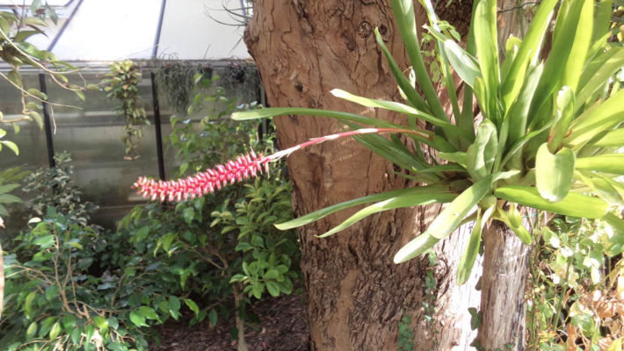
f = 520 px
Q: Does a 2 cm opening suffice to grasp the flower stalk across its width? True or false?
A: false
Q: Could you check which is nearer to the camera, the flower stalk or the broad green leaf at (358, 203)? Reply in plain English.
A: The flower stalk.
